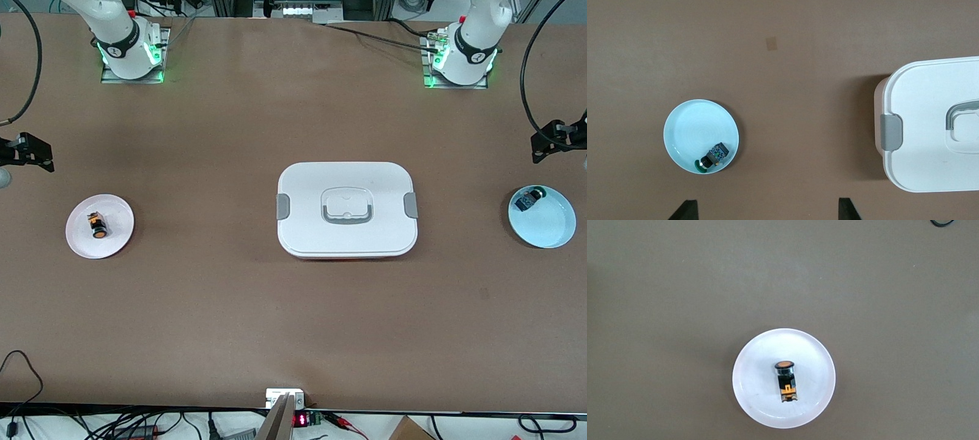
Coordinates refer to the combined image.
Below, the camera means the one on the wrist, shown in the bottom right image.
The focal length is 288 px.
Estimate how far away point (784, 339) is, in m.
0.513
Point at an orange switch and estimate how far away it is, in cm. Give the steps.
Location: (784, 379)
Edge pixels: (783, 360), (791, 400)
Size in pixels = √((791 - 783)² + (400 - 360)²) = 41 px
Physical size ≈ 7.0 cm
Distance = focal length · physical size / size in pixels = 288 · 7.0 / 41 = 49.2 cm
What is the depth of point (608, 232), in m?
0.489
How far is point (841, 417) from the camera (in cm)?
54.5
